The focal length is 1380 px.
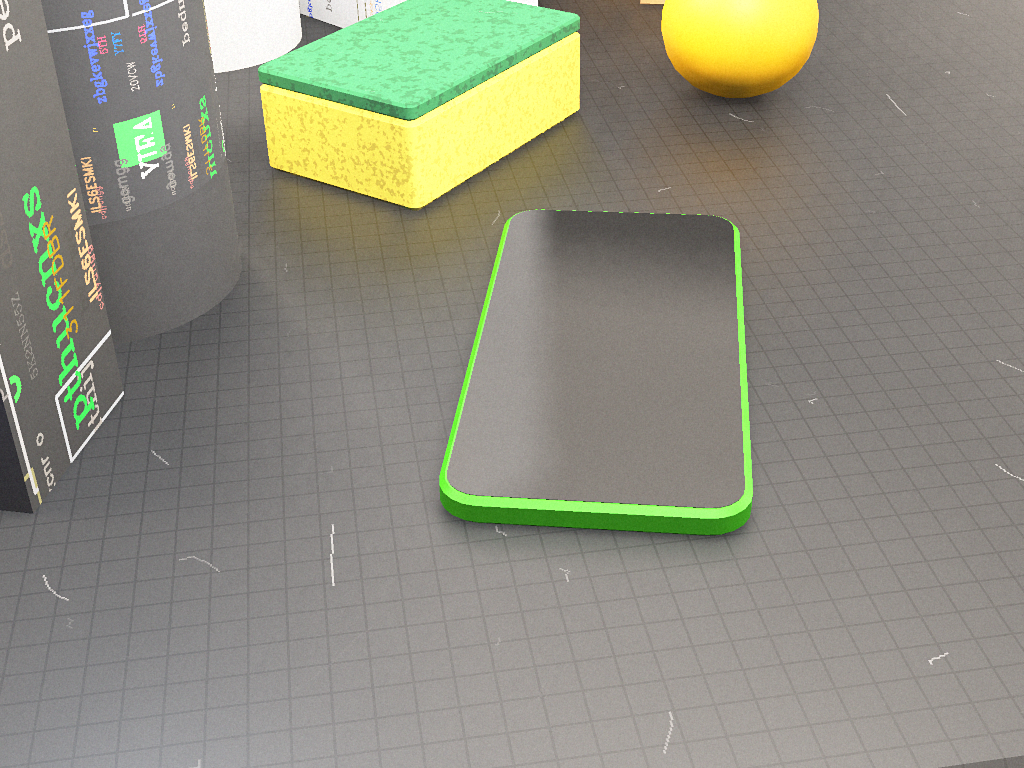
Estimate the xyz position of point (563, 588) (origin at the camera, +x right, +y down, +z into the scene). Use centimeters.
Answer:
(1.2, 4.8, 32.0)

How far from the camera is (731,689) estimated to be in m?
0.293

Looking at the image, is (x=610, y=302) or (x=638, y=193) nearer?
(x=610, y=302)

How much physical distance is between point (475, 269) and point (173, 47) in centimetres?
11.9

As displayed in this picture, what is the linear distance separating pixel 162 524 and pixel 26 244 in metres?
0.076

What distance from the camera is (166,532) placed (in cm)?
34.0

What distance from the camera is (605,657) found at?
11.86 inches

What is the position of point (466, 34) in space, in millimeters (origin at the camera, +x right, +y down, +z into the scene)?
(-17, -132, 521)

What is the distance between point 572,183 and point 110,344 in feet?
0.628

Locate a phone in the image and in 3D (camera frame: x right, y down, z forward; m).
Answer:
(607, 379), at (0.026, -0.001, 0.379)

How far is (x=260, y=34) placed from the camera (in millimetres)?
607

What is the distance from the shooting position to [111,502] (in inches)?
13.81

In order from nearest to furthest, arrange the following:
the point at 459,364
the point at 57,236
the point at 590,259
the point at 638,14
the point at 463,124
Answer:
the point at 57,236
the point at 459,364
the point at 590,259
the point at 463,124
the point at 638,14

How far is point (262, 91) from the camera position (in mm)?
499

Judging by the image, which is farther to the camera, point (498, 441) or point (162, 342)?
point (162, 342)

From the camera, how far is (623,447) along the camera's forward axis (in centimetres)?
35.2

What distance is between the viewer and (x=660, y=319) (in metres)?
0.405

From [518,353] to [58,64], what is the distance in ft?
0.481
